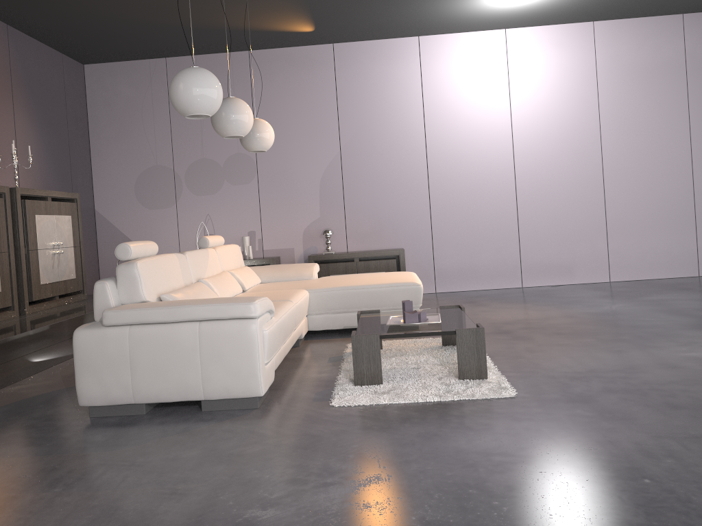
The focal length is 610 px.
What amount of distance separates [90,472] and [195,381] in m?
0.72

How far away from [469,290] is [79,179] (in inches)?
184

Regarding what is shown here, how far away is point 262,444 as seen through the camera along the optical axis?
2.47 meters

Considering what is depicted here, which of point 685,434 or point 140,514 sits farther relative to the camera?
point 685,434

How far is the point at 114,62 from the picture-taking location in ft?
23.8

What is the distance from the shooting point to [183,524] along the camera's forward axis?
1.83 m

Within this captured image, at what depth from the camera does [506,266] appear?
7052 millimetres

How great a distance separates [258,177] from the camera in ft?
23.6

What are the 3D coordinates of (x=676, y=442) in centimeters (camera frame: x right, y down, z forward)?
(117, 76, 219)

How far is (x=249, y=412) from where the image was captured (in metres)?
2.91

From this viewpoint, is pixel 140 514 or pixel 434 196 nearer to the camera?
pixel 140 514

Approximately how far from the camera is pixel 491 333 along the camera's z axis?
4.46m

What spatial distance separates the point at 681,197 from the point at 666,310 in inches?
102

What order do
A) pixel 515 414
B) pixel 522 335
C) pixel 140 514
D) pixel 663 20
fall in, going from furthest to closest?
1. pixel 663 20
2. pixel 522 335
3. pixel 515 414
4. pixel 140 514

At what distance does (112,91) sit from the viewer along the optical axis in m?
7.25

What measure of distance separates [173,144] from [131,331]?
464 cm

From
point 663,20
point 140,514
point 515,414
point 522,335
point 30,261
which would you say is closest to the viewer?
point 140,514

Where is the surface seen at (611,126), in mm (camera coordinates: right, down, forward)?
(2984, -1225, 6965)

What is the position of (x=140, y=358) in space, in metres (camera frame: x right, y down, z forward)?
(-1.03, 0.61, 2.96)

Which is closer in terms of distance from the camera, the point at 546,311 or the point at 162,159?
the point at 546,311

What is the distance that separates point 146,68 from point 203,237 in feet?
10.9

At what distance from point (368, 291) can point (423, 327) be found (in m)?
1.36

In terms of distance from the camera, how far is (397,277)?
16.2 ft
